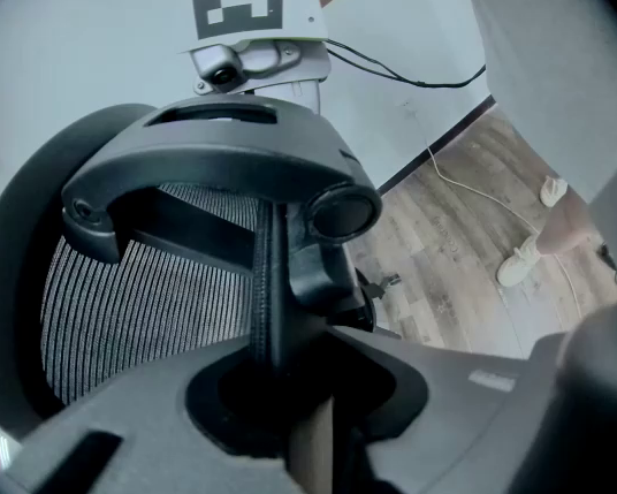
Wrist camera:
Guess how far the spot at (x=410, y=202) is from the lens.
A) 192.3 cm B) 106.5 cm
B) 106.5 cm
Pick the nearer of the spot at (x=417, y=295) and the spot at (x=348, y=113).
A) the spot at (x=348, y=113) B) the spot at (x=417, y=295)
A) the spot at (x=348, y=113)
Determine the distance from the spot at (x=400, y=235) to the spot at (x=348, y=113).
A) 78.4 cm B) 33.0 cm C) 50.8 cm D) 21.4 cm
A) 78.4 cm
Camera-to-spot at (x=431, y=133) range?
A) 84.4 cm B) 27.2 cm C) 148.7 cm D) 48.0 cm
A) 84.4 cm
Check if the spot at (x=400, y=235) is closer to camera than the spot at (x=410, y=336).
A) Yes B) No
B) No
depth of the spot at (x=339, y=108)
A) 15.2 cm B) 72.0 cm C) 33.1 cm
B) 72.0 cm
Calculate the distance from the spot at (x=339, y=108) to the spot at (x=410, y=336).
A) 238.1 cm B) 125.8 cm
B) 125.8 cm
